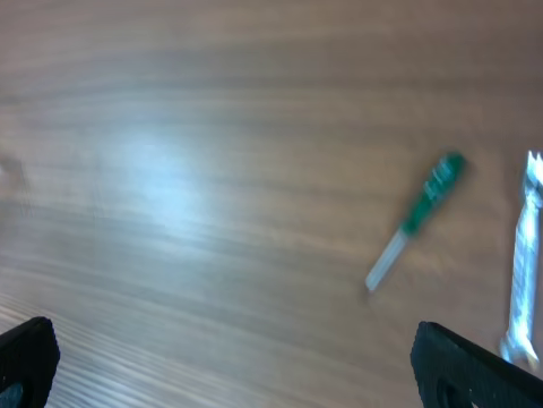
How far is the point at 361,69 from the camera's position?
0.34m

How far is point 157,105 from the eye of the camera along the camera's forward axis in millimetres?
404

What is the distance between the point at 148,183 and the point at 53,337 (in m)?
0.31

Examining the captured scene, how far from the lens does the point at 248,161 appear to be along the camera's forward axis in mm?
360

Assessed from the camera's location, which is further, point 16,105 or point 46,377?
point 16,105

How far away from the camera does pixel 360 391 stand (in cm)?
29.7

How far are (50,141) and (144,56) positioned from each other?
0.16 m

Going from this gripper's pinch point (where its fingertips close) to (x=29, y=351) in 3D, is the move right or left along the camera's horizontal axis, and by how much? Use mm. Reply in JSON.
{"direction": "left", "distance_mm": 45}

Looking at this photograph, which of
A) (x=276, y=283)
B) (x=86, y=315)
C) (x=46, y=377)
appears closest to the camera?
(x=46, y=377)

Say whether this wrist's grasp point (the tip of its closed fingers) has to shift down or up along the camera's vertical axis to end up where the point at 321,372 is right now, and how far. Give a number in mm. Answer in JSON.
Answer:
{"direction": "down", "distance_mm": 104}

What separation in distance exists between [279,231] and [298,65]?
16.4 centimetres

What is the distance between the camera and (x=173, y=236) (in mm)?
368

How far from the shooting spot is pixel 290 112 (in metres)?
0.36

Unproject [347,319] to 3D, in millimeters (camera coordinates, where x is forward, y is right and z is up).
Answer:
(310, 62, -94)

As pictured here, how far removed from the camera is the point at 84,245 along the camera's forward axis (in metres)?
0.40

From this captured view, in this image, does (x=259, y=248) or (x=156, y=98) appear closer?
(x=259, y=248)

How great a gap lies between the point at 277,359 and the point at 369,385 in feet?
0.25

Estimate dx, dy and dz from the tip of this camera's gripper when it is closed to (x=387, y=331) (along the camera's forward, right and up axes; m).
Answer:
(0.205, 0.100, -0.066)

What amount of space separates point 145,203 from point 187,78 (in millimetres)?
145

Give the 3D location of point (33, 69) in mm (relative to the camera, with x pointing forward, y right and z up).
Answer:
(479, -333, 188)

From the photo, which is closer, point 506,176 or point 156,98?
point 506,176

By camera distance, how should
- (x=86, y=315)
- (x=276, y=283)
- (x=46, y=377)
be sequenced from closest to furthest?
(x=46, y=377) < (x=276, y=283) < (x=86, y=315)

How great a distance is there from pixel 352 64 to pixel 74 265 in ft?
1.19

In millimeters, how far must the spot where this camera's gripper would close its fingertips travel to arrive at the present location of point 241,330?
251

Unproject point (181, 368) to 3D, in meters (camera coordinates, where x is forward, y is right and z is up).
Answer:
(0.341, -0.086, -0.157)

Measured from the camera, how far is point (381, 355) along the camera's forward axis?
29.8 centimetres

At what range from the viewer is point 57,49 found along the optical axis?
471 millimetres
